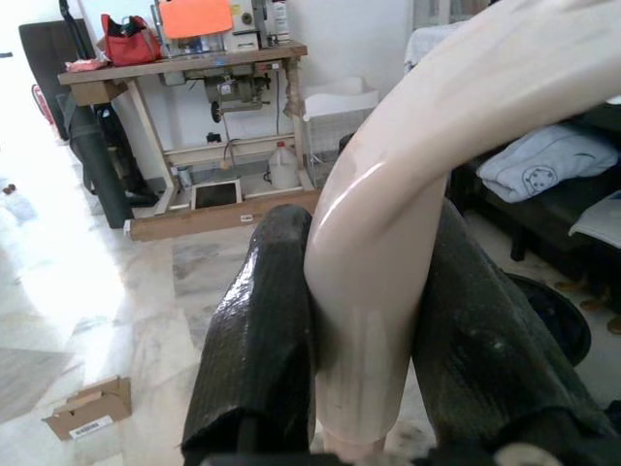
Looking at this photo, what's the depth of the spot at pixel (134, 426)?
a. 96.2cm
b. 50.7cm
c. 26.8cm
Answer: a. 96.2cm
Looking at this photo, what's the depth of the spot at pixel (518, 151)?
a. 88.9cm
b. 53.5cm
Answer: a. 88.9cm
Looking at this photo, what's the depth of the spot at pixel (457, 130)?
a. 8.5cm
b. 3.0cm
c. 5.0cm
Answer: a. 8.5cm
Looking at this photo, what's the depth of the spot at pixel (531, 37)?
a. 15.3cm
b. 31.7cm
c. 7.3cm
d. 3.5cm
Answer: c. 7.3cm
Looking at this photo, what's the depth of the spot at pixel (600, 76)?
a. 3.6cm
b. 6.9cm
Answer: b. 6.9cm
